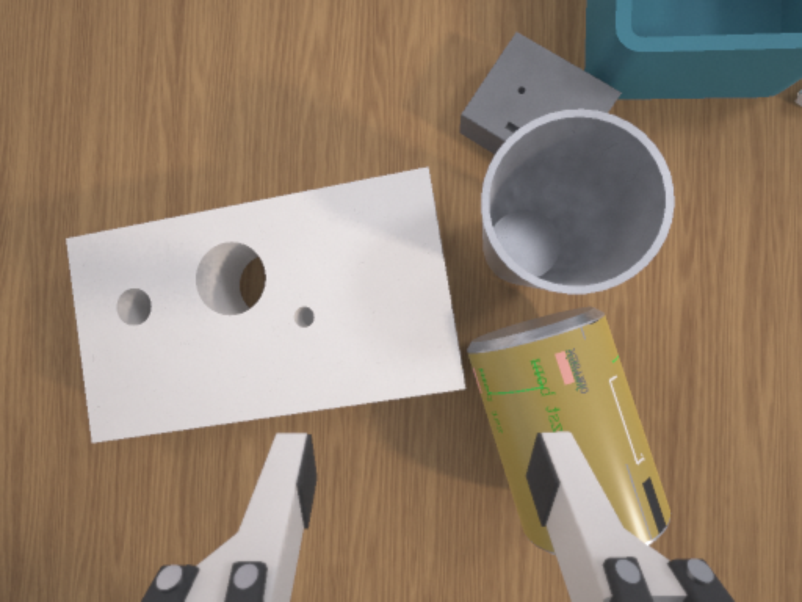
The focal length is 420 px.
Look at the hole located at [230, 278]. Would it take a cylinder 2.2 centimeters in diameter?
Yes

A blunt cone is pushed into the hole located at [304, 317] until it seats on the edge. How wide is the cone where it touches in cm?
1.2 centimeters

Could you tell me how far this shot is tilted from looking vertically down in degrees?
6°

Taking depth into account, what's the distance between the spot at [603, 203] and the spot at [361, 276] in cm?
12.6 centimeters

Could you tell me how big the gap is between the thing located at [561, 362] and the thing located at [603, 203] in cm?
1.4 centimeters

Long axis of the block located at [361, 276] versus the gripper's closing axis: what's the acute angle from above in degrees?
9°

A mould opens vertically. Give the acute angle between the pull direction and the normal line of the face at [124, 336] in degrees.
0°

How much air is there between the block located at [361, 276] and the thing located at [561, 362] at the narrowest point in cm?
0.5 centimeters

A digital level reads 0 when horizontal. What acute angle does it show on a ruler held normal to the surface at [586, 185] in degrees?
6°

